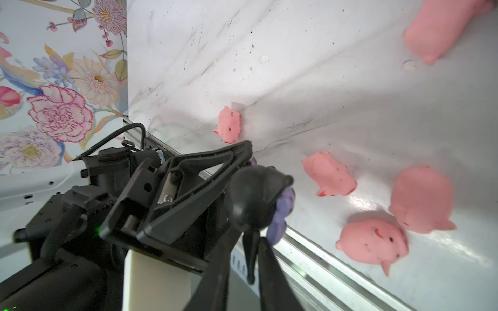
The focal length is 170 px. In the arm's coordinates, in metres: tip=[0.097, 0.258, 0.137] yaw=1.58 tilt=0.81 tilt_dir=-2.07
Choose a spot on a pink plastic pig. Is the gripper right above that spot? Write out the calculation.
Pink plastic pig: at (372, 242)
Spot straight below the gripper: (244, 243)
Gap right in the image ≈ 0.050 m
Gap up in the image ≈ -0.024 m
Image right, in the arm's axes = (cos(yaw), sin(yaw)) = (cos(1.58), sin(1.58)) = (-0.009, 1.000)
Image up, in the arm's axes = (-sin(yaw), cos(yaw)) = (-1.000, -0.009)
Move = gap right × image right + gap up × image up = 0.050 × (-0.009, 1.000) + (-0.024) × (-1.000, -0.009) = (0.024, 0.050) m
Target = tip + move = (0.097, 0.258) + (0.024, 0.050) = (0.121, 0.308) m
Distance to move = √(0.024² + 0.050²) = 0.055 m
Lined up (within 0.02 m)? 0.055 ≥ 0.02, so no
